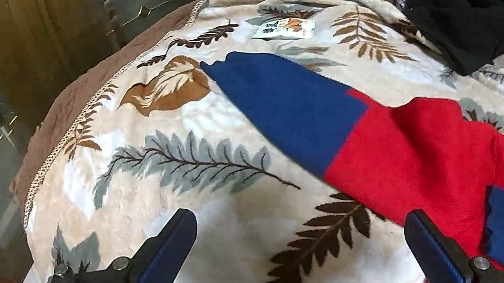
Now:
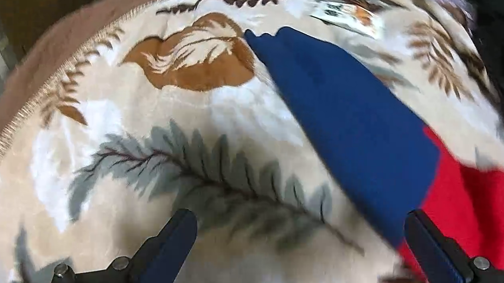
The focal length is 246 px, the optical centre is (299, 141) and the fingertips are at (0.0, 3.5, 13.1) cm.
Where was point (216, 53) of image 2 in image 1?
[181, 82]
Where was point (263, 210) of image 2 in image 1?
[220, 170]
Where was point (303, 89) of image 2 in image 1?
[244, 90]
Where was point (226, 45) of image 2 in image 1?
[187, 76]
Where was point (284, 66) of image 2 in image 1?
[230, 79]
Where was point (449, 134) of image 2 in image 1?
[379, 91]
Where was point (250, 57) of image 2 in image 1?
[205, 79]
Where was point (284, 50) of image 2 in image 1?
[230, 69]
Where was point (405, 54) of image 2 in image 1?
[332, 42]
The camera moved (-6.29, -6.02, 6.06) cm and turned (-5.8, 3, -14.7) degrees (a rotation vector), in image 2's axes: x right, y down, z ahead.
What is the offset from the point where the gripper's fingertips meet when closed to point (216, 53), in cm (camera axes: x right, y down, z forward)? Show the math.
In image 1: (181, 82)
Lens distortion: too large to triangulate
Depth: about 20.7 cm
Right of the camera: about -7.6 cm
Down from the camera: about -8.1 cm
Offset = (right, down, depth) - fingertips = (-7.6, -8.1, 20.7) - (0.0, 3.5, 13.1) = (-7.6, -11.6, 7.6) cm
If I closed now, would that point be between the fingertips? no
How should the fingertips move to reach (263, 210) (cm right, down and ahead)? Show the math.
In image 1: (220, 170)
Lens distortion: small
With the camera's turn undone = (220, 170) rotated by (5.8, -3, 14.7) degrees = (204, 123)
Disparity in y = 123 - 210 = -87 px
Pixels from centre = 123 - 141 = -18 px
Depth = (focal length * move down - pixels from centre * move ahead) / disparity = (246 * (-6.02) - (-18) * 6.06) / (-87) = (-1480.92 - (-109.08)) / (-87) = -1371.84 / (-87) = 15.8 cm
Right of the camera: about -2.4 cm
Down from the camera: about 4.6 cm
Offset = (right, down, depth) - fingertips = (-2.4, 4.6, 15.8) - (0.0, 3.5, 13.1) = (-2.4, 1.1, 2.7) cm
If I closed now, would that point be between the fingertips? no
